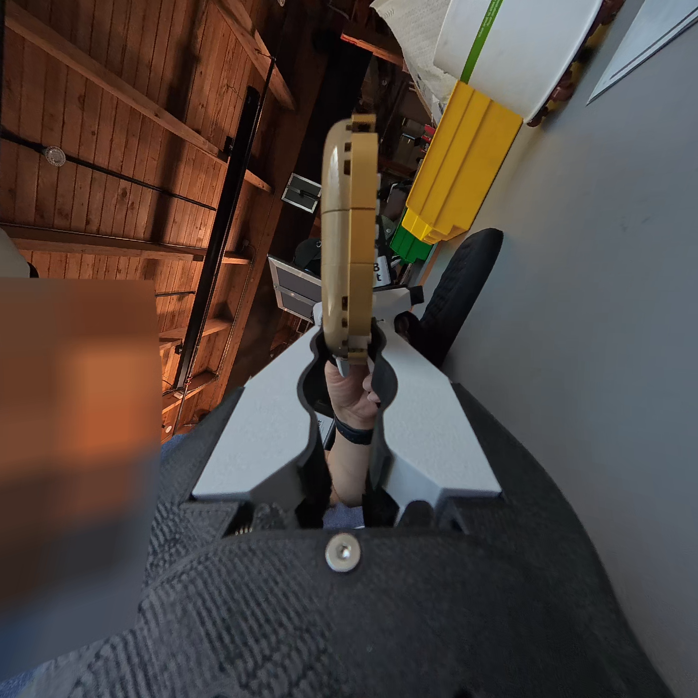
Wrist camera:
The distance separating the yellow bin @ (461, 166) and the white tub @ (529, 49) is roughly 17cm.
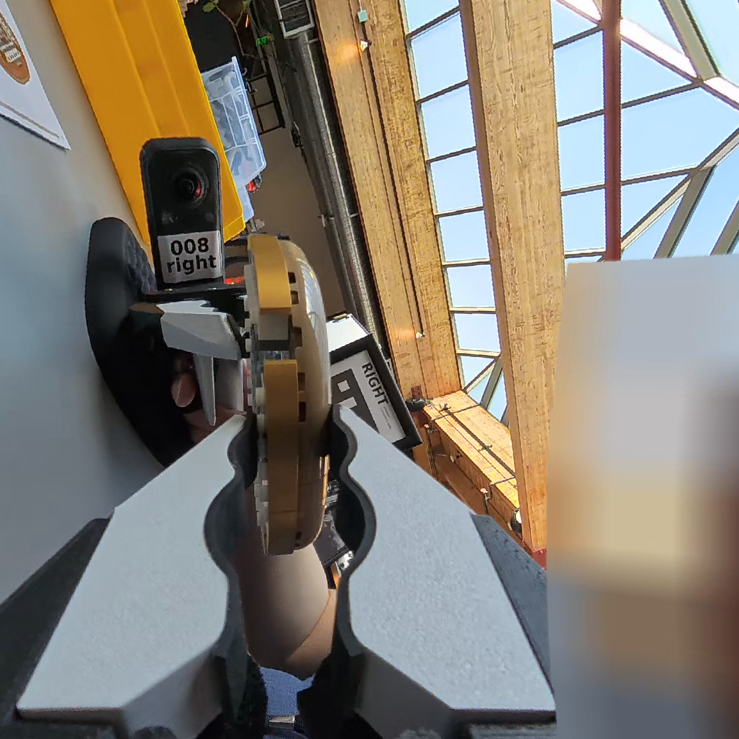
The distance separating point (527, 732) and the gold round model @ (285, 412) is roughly 9cm.
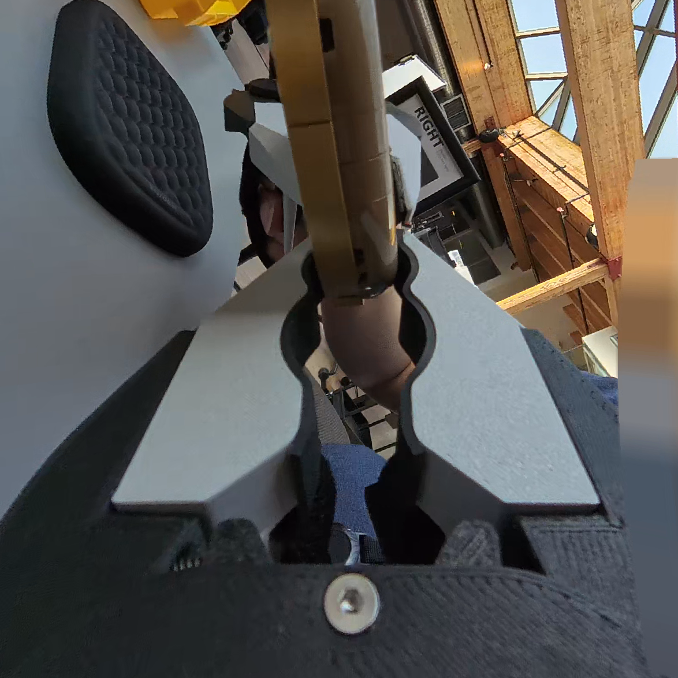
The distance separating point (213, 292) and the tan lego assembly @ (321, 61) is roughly 28cm.
